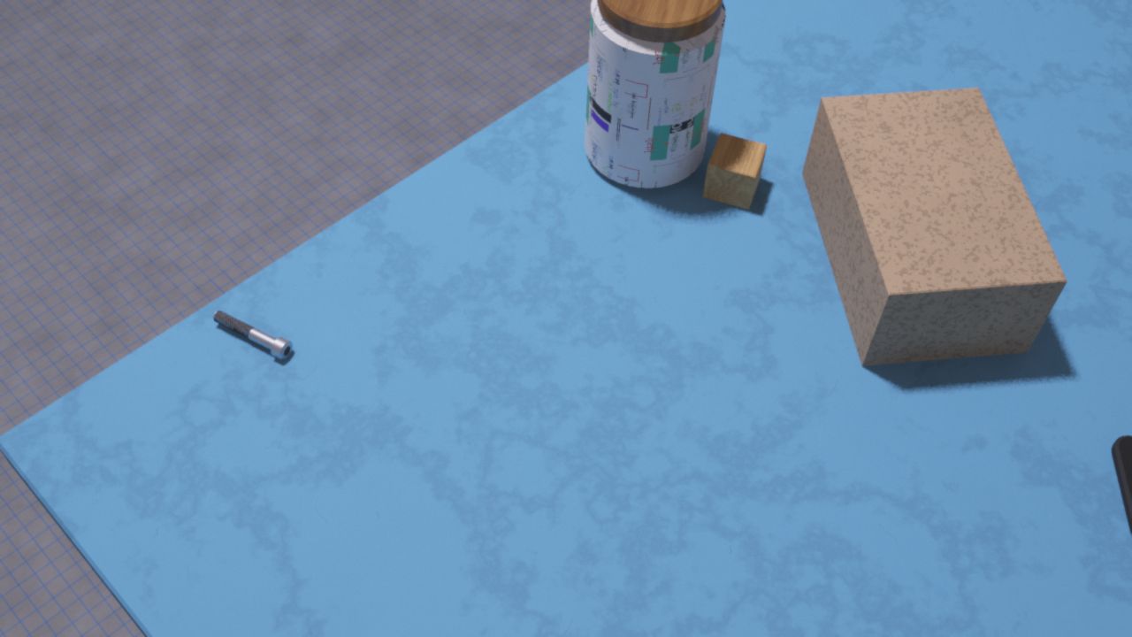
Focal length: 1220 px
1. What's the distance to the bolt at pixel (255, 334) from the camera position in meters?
0.742
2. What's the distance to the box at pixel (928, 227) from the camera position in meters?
0.723
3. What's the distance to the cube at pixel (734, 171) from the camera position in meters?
0.802
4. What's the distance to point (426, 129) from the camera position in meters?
2.155
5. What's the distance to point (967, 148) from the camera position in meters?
0.763
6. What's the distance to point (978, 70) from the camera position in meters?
0.915
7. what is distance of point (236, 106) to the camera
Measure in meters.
2.179
